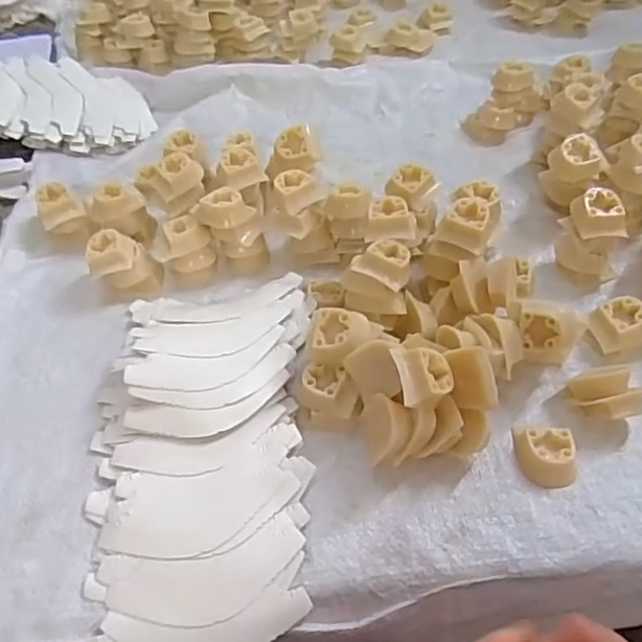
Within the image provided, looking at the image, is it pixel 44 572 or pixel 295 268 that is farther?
pixel 295 268

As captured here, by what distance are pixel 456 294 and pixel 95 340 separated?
28.8 cm

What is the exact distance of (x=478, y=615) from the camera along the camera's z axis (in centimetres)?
39.6

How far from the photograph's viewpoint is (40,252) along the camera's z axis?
22.72 inches

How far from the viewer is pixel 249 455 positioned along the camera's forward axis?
1.374ft

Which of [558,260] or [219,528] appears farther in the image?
[558,260]

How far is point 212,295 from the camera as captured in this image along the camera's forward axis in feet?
1.777

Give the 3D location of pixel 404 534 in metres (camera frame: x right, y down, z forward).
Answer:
(0.053, 0.135, 0.396)

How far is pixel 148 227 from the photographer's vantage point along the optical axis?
1.945 feet

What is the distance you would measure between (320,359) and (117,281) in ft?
0.692

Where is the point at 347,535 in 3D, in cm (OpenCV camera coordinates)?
(1.7, 13.6, 39.5)

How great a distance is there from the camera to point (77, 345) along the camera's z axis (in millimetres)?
502

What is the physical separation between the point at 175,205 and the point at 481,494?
359 millimetres

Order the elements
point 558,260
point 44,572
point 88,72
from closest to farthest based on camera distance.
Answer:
point 44,572, point 558,260, point 88,72

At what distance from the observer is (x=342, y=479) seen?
0.420 meters

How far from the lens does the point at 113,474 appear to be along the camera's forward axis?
16.51 inches

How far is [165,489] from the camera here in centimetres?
40.6

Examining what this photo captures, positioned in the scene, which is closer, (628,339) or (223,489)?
(223,489)

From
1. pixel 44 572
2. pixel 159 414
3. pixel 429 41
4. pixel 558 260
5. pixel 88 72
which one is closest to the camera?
pixel 44 572

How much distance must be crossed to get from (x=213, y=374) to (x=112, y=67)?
508 millimetres

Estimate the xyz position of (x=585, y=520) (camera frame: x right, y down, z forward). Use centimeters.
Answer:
(16.8, 12.7, 39.8)

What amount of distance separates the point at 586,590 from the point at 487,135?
47.4 cm

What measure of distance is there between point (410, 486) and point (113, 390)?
23.0 cm
